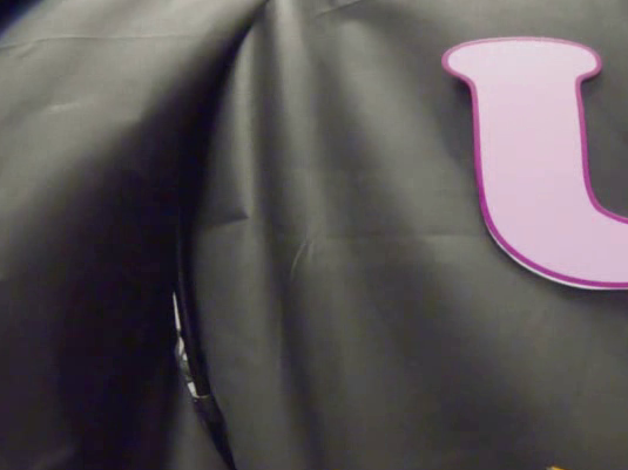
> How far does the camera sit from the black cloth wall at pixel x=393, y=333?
31.3 cm.
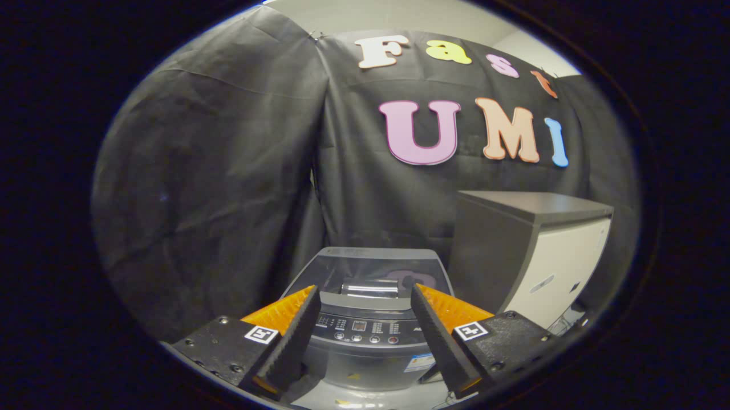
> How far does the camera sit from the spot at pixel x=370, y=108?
56.9 cm.
